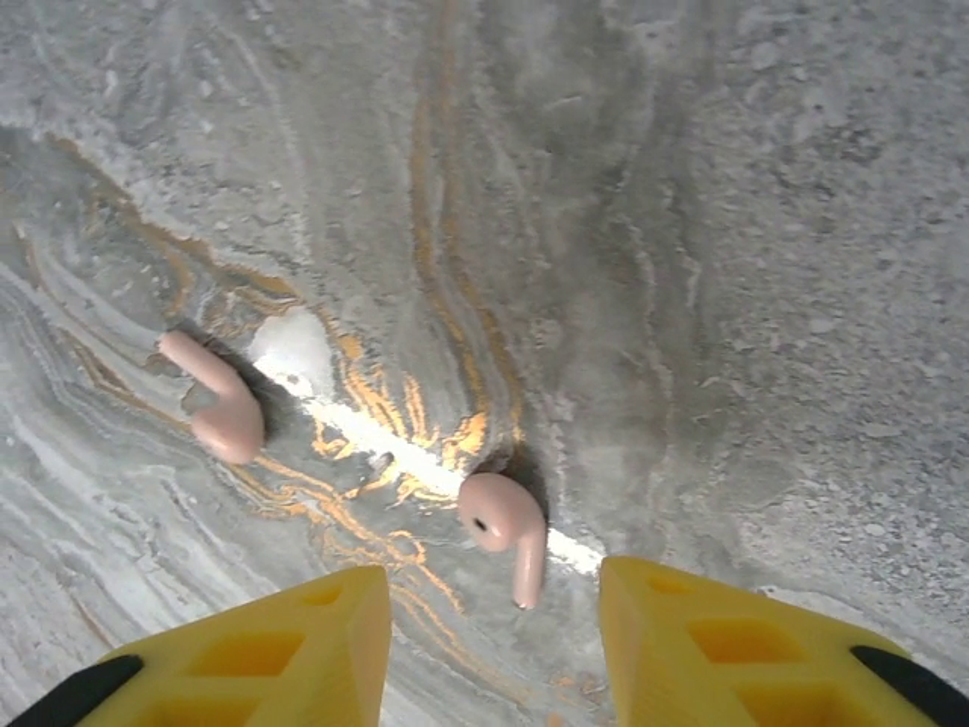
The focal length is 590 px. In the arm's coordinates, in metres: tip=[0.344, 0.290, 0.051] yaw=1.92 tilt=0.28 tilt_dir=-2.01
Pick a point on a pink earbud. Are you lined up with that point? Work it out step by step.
Pink earbud: pixel (504, 523)
Going straight down, the gripper lands at: (517, 513)
Gap right in the image: about -0.003 m
Gap up in the image: about -0.002 m
Image right, in the arm's axes = (cos(yaw), sin(yaw)) = (cos(1.92), sin(1.92)) = (-0.342, 0.940)
Image up, in the arm's axes = (-sin(yaw), cos(yaw)) = (-0.940, -0.342)
Move = gap right * image right + gap up * image up = -0.003 * (-0.342, 0.940) + (-0.002) * (-0.940, -0.342) = (0.003, -0.002) m
Goal = tip + move = (0.344, 0.290) + (0.003, -0.002) = (0.347, 0.288) m
Distance to move = sqrt(0.003^2 + (-0.002)^2) = 0.004 m
Lined up (within 0.02 m)? 0.004 < 0.02, so yes
